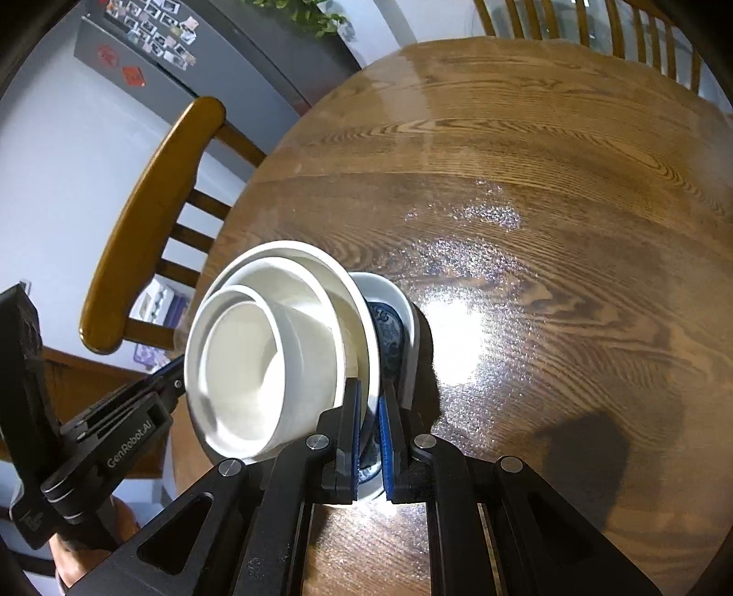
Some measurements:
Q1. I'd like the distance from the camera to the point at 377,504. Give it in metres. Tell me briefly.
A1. The point at 377,504 appears at a camera distance of 0.155 metres.

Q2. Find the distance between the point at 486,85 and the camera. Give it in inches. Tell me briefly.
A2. From where the picture was taken, the point at 486,85 is about 8.4 inches away.

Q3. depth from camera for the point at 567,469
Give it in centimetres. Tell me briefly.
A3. The estimated depth of the point at 567,469 from the camera is 11.1 centimetres.

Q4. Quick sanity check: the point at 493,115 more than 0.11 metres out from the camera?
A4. Yes.

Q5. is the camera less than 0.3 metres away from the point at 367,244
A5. Yes.

